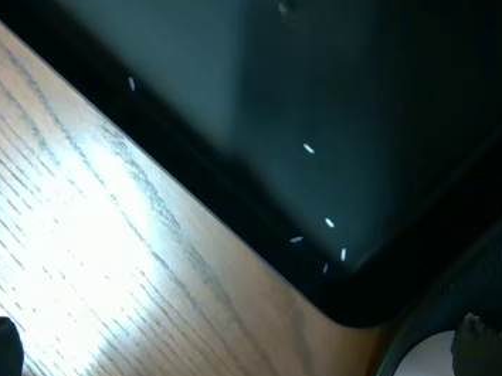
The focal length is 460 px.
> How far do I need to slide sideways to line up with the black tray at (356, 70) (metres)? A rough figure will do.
0.06 meters to the right
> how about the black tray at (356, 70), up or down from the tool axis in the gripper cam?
Up
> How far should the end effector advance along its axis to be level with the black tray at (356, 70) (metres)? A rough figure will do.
About 0.16 meters
